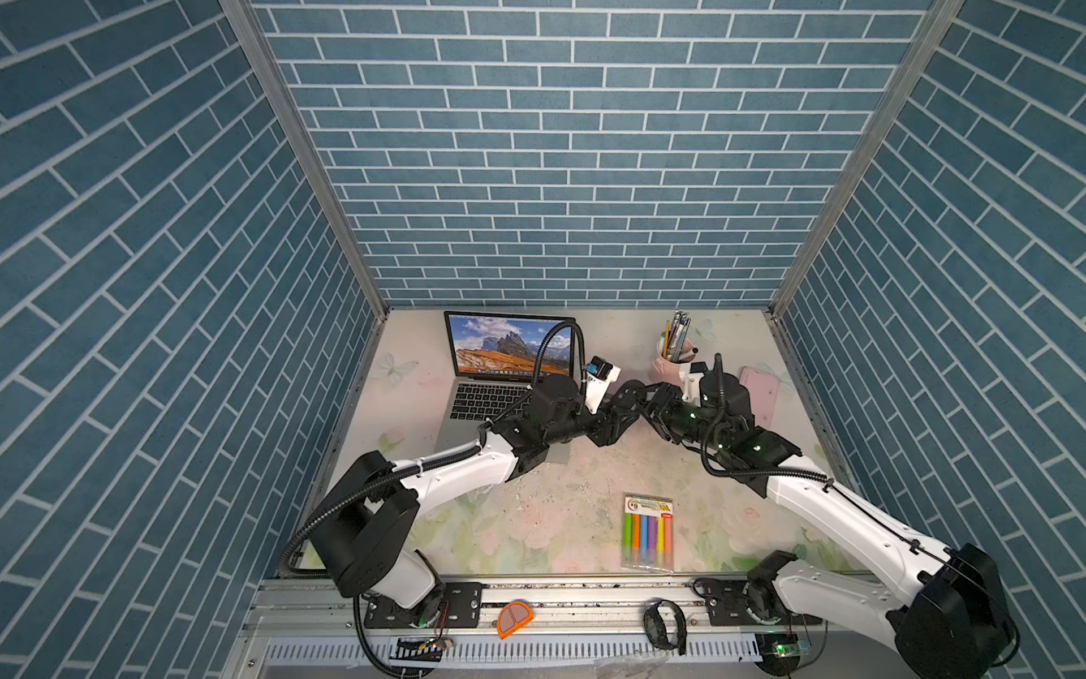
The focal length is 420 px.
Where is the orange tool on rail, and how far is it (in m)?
(517, 615), 0.713 m
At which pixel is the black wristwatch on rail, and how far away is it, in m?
(652, 620), 0.704 m
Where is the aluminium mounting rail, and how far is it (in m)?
(590, 620), 0.745 m
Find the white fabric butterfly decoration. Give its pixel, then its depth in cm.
(387, 360), 111.6 cm
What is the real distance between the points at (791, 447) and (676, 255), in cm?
66.9
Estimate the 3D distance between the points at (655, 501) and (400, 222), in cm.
89.4
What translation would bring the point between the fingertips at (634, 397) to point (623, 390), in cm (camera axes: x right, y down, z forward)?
-2.2, -1.4, 0.3
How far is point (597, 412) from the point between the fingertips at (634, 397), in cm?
11.4
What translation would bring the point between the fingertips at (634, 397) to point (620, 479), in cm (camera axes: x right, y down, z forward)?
-1.2, 19.3, 11.4
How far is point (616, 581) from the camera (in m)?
0.79
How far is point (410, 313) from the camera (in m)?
1.27
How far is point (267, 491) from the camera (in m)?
0.80
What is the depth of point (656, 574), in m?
0.79
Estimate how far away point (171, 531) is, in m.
0.60
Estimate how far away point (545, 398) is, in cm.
61.8
